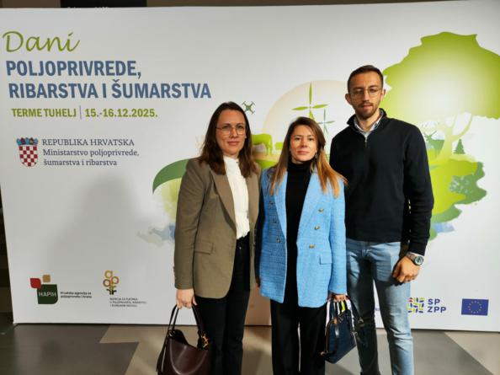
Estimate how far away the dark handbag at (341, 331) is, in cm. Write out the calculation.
Endpoints: (344, 300), (336, 363)
Actual size ≈ 33.1 cm
Size in pixels = sqrt((344 - 336)^2 + (363 - 300)^2) = 64 px
Focal length ≈ 350 px
Distance from the camera = focal length * actual size / size in pixels = 350 * 33.1 / 64 = 181.0 cm
